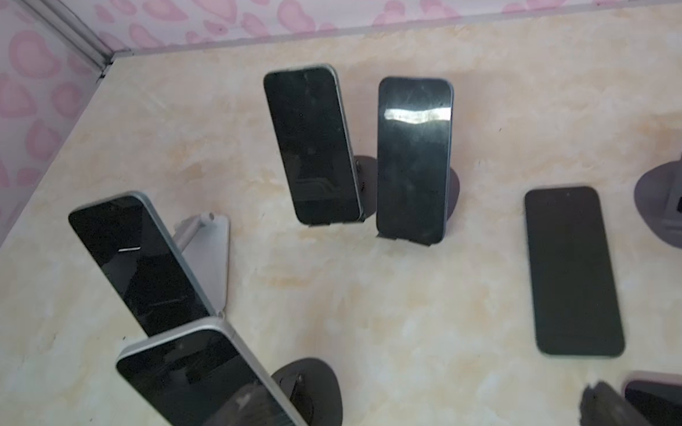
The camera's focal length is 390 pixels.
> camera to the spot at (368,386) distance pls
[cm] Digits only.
36.2
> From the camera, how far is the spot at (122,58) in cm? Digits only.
75.6
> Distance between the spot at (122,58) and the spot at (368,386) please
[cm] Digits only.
68.6
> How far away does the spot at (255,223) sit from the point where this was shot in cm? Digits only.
49.0
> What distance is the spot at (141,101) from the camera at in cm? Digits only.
68.0
